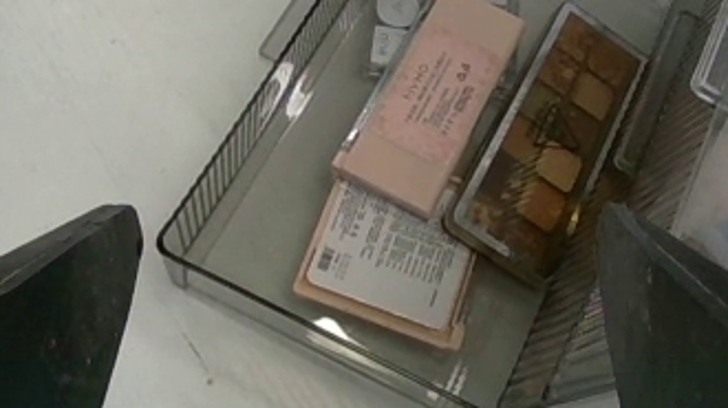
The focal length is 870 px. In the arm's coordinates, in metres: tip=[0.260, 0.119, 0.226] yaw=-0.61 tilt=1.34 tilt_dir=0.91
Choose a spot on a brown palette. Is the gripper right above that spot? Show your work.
Brown palette: pixel (517, 210)
Where the gripper would land: (270, 403)
Offset right in the image ~ 0.093 m
Offset up in the image ~ 0.078 m
Image right, in the arm's axes = (cos(yaw), sin(yaw)) = (cos(-0.61), sin(-0.61)) = (0.820, -0.573)
Image up, in the arm's axes = (-sin(yaw), cos(yaw)) = (0.573, 0.820)
Move = offset right * image right + offset up * image up = 0.093 * (0.820, -0.573) + 0.078 * (0.573, 0.820) = (0.121, 0.011) m
Target = tip + move = (0.260, 0.119) + (0.121, 0.011) = (0.381, 0.130) m
Length of the move = sqrt(0.121**2 + 0.011**2) = 0.121 m
Lined up (within 0.02 m)? 0.121 >= 0.02, so no
